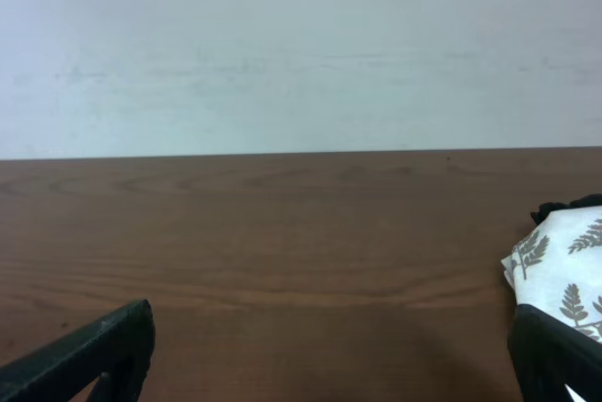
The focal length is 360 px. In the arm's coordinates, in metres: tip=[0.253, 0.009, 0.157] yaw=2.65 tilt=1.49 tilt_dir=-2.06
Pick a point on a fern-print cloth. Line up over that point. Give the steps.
Fern-print cloth: pixel (598, 268)
Where the gripper would land: below the image
Error right in the image ≈ 0.179 m
Error up in the image ≈ 0.131 m
Image right, in the arm's axes = (cos(yaw), sin(yaw)) = (cos(2.65), sin(2.65)) = (-0.882, 0.472)
Image up, in the arm's axes = (-sin(yaw), cos(yaw)) = (-0.472, -0.882)
Move = error right × image right + error up × image up = 0.179 × (-0.882, 0.472) + 0.131 × (-0.472, -0.882) = (-0.220, -0.031) m
Goal = tip + move = (0.253, 0.009) + (-0.220, -0.031) = (0.033, -0.022) m
Length of the move = √((-0.220)² + (-0.031)²) = 0.222 m
Lined up before the move (within 0.02 m)? 0.222 ≥ 0.02, so no
